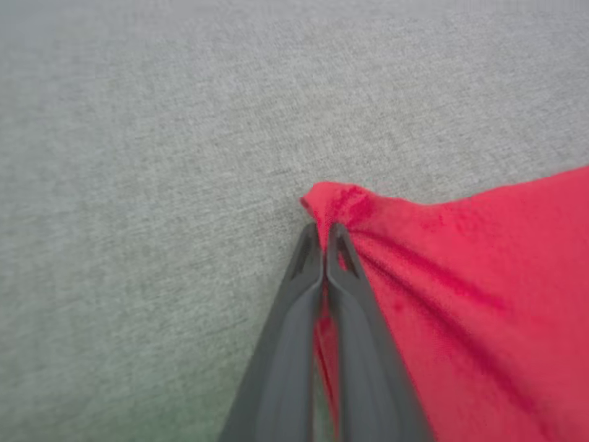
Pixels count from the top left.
Determine whether the point at (523, 375) is positioned at a distance of less than 4 centimetres from the camera. True or false?
false
Please report the distance between the lens and the point at (417, 372).
Depth: 8.8 centimetres.
The point at (16, 59) or the point at (41, 247), which one's closer?
The point at (41, 247).
Along the viewing direction, how far away is the point at (526, 267)?
Estimated at 9.9 centimetres.
Which one's nearer, the point at (154, 184) or the point at (518, 405)?
The point at (518, 405) sits closer.
Judging from the image, how far is the point at (417, 372) from the point at (518, 405)?
I'd say 3.2 centimetres.
